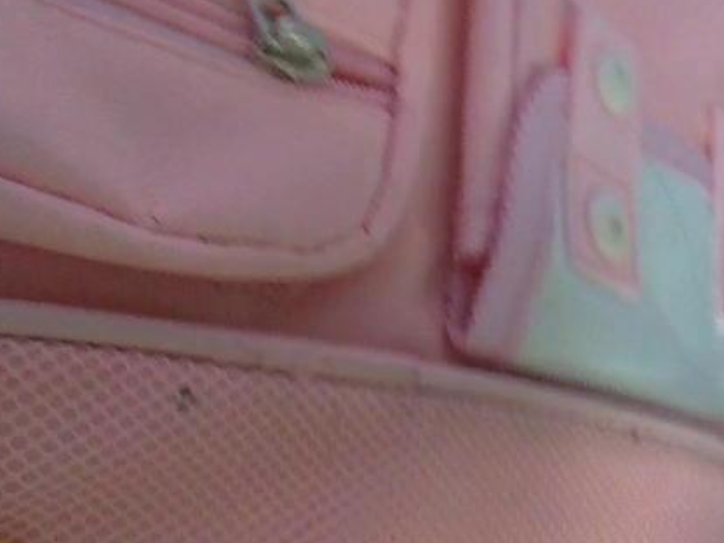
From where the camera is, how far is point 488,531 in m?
0.12

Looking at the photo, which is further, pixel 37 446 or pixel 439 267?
pixel 439 267

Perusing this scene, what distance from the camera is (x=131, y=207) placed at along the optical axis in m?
0.09

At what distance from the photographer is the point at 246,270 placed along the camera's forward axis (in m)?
0.10

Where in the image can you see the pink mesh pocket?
(329, 500)

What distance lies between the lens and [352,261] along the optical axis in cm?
11.0

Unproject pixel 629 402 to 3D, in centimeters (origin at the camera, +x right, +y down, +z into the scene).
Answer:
(5.7, 2.8, 14.3)

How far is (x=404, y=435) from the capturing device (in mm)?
112

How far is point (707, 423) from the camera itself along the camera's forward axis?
0.510ft

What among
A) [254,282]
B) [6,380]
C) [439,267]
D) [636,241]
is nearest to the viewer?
[6,380]

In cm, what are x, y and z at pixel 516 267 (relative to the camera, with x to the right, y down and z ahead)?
(2.8, -0.1, 12.4)

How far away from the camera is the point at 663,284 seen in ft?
0.49

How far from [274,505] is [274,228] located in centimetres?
4.1

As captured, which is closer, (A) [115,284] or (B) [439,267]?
(A) [115,284]

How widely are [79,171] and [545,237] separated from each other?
0.08m

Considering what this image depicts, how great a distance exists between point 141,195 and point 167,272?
1.1cm

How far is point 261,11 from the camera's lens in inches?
4.20

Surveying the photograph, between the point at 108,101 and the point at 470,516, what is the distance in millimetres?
87
